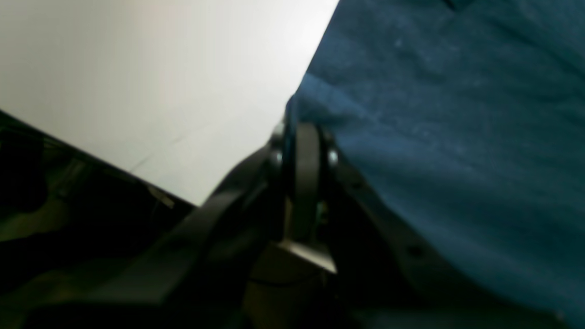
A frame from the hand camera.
### What depth does the camera see the spot at pixel (355, 126) at? Use a full sentence.
From the viewpoint of this photo, the spot at pixel (355, 126) is 0.142 m away.

### How much distance separates the camera from the spot at pixel (22, 79)? Use a full sentence.
By my estimate, the spot at pixel (22, 79) is 0.152 m from the camera.

### Compute the norm of the vector from the spot at pixel (255, 114) to the spot at pixel (456, 39). Use a full sentence.
The direct distance between the spot at pixel (255, 114) and the spot at pixel (456, 39) works out to 0.121 m.

### Camera-to-spot at pixel (456, 39) range? Use a full sentence.
The distance from the camera to the spot at pixel (456, 39) is 0.154 m.

### Tell me how far into the scene the spot at pixel (255, 114) sits, measured from the camera. Use a full sentence.
The image puts the spot at pixel (255, 114) at a depth of 0.148 m.

### does the spot at pixel (336, 104) sit further than 0.33 m away from the lens
no

